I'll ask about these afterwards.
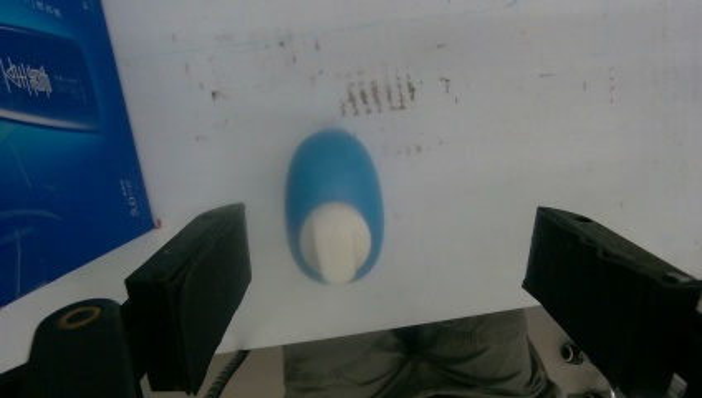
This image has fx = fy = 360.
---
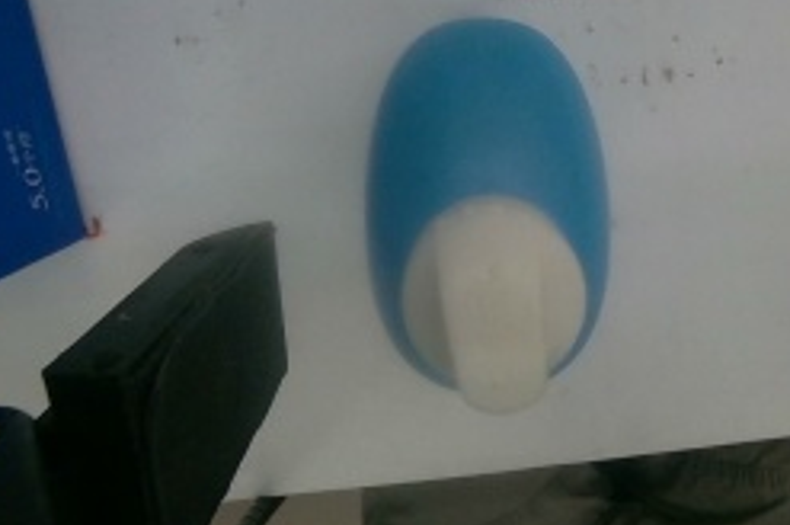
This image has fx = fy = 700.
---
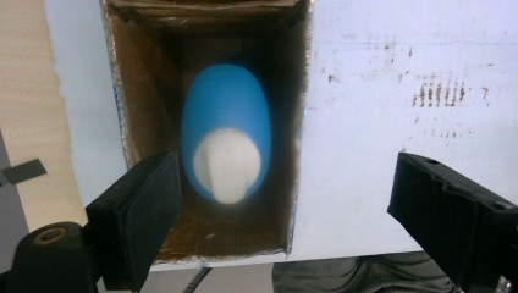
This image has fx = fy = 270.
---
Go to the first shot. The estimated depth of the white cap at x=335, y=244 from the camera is sixteen centimetres.
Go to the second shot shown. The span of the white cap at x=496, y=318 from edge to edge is three centimetres.
